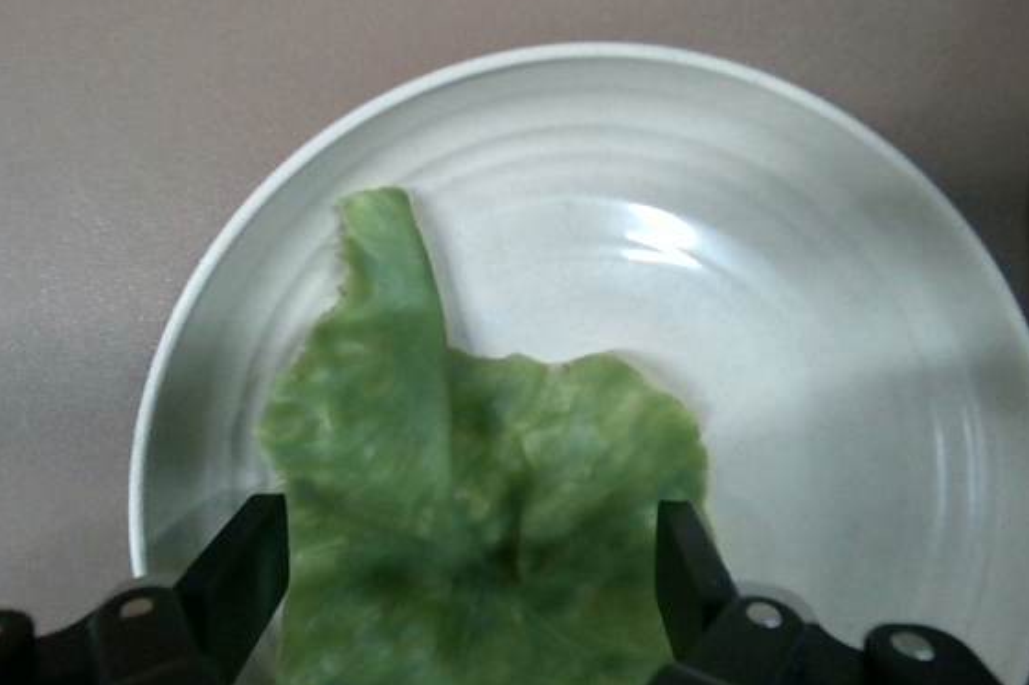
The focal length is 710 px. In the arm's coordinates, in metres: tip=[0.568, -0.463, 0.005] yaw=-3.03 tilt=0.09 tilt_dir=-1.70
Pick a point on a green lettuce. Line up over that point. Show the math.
Green lettuce: pixel (471, 498)
Going straight down, the gripper lands at: (471, 541)
Gap right in the image: about 0.000 m
Gap up in the image: about 0.012 m
Image right, in the arm's axes = (cos(yaw), sin(yaw)) = (cos(-3.03), sin(-3.03)) = (-0.994, -0.111)
Image up, in the arm's axes = (-sin(yaw), cos(yaw)) = (0.111, -0.994)
Move = gap right * image right + gap up * image up = 0.000 * (-0.994, -0.111) + 0.012 * (0.111, -0.994) = (0.001, -0.012) m
Goal = tip + move = (0.568, -0.463) + (0.001, -0.012) = (0.569, -0.475) m
Length of the move = sqrt(0.001^2 + (-0.012)^2) = 0.012 m
Lined up already (within 0.02 m)? 0.012 < 0.02, so yes
